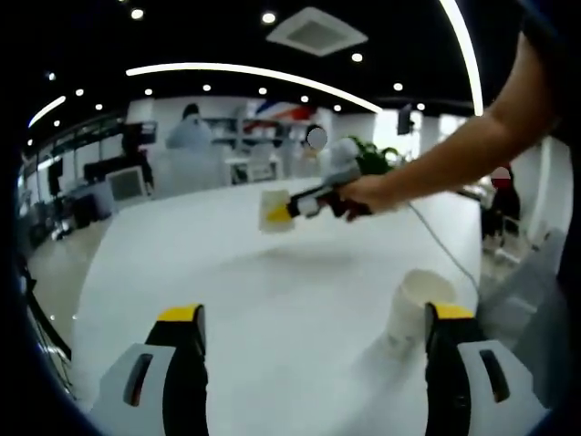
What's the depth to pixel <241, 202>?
Approx. 0.829 meters
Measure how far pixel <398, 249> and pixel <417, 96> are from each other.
Approx. 5.136 meters
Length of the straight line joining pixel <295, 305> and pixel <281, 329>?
Approx. 0.056 meters
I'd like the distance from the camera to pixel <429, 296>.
Approx. 0.167 meters
